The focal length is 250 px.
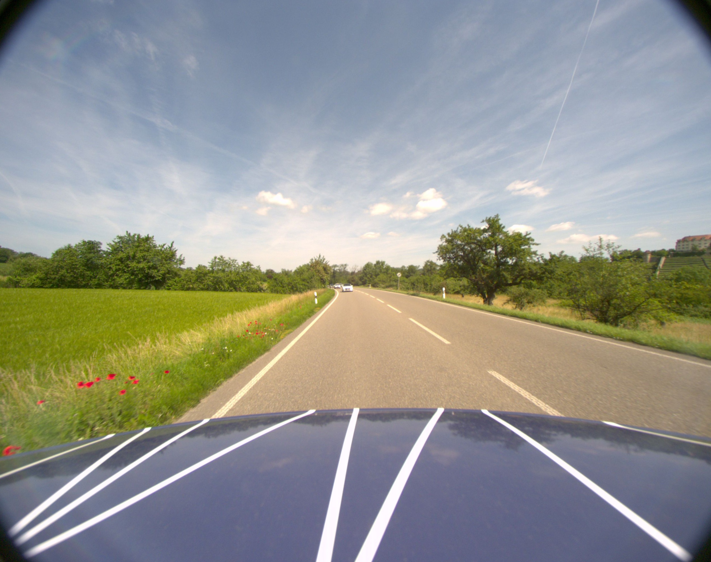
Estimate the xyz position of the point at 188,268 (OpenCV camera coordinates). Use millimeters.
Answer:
(-28064, -2502, 41524)

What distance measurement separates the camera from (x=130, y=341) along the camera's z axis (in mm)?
9607

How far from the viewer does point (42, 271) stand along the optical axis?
3563cm

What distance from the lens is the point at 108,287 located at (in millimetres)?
37799

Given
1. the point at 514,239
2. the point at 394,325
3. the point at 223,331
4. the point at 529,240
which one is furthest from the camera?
the point at 514,239

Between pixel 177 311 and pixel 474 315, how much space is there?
18.5 meters

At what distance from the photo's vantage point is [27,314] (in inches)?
558

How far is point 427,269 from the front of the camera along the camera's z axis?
7609cm

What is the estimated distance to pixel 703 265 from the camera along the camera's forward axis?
69.8 m

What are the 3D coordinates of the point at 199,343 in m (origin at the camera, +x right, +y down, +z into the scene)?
(-6.21, 2.36, 9.84)

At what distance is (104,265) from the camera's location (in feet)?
123

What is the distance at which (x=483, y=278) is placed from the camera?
2095 centimetres

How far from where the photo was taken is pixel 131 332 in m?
11.3

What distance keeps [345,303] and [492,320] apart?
38.6ft

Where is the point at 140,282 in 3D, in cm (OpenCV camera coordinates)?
(-3358, -19, 3864)

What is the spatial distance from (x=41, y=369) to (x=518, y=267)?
24.4 meters

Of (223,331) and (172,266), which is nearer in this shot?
(223,331)

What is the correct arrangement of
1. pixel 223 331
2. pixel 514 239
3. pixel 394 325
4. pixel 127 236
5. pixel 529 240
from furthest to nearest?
pixel 127 236
pixel 514 239
pixel 529 240
pixel 223 331
pixel 394 325

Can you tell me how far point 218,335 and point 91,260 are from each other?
40.4 m

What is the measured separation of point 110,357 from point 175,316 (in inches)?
320

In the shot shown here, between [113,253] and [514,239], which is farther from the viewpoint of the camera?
[113,253]

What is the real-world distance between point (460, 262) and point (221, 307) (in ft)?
72.7
